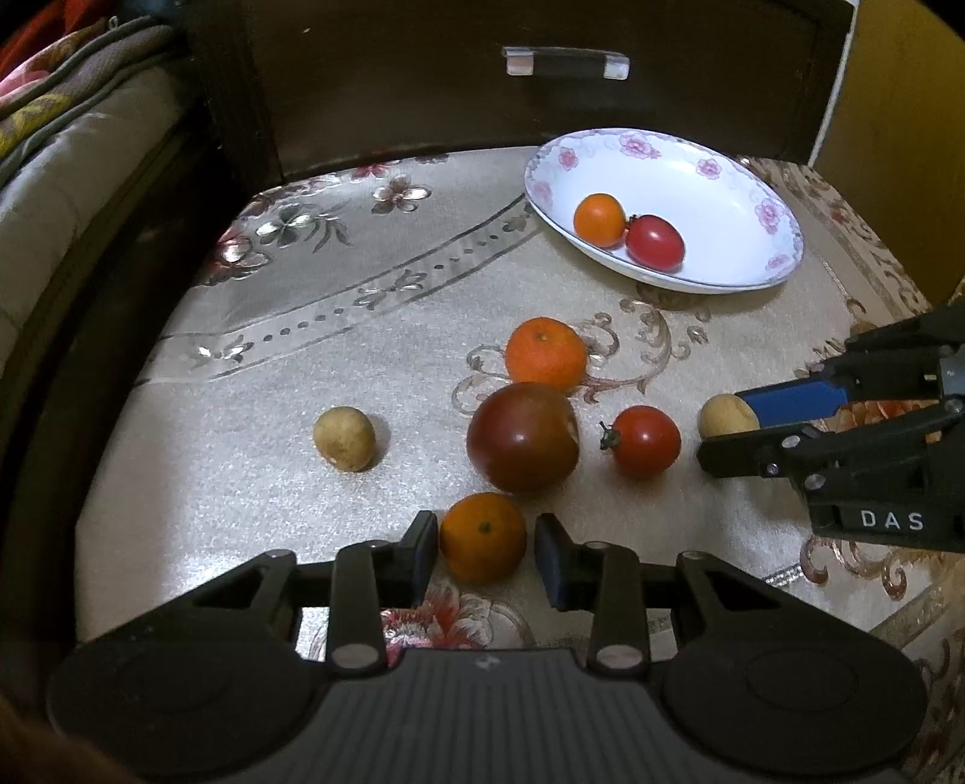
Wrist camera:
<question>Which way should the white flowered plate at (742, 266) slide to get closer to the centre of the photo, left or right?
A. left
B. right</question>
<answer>A</answer>
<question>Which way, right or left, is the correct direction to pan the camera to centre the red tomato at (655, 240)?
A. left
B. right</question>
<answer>B</answer>
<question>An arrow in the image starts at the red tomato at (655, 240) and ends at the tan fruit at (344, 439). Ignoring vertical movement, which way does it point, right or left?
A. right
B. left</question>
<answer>B</answer>
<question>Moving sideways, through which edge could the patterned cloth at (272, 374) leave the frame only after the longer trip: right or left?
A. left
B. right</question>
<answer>B</answer>
